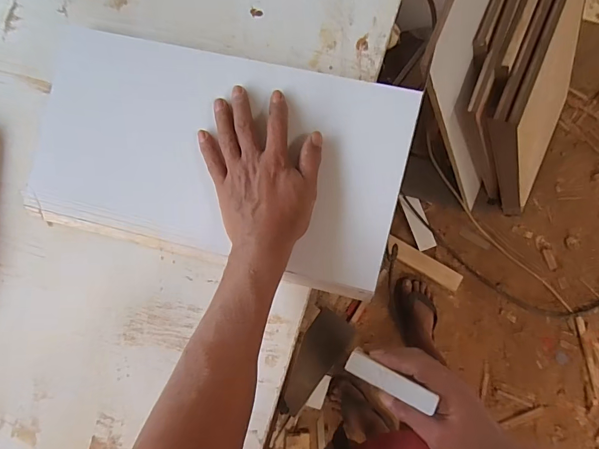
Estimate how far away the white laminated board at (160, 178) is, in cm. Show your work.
Opposite edges: (45, 110), (398, 196)
Physical span: about 37.1 cm
Span in the image = sqrt((398 - 45)^2 + (196 - 110)^2) = 363 px
Focal length: about 380 px
Depth = focal length * physical span / span in the image = 380 * 37.1 / 363 = 38.8 cm
